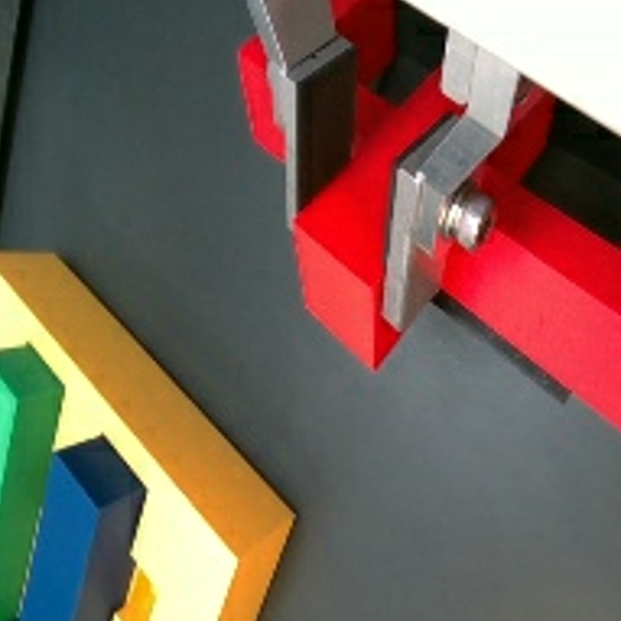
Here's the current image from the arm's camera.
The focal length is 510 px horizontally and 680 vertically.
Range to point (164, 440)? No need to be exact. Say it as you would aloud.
eleven inches
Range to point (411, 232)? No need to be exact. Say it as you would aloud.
five inches
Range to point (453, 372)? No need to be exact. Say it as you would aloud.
nine inches
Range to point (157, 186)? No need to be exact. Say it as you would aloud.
thirteen inches
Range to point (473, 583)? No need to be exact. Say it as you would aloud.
nine inches
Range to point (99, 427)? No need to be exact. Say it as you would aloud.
eleven inches
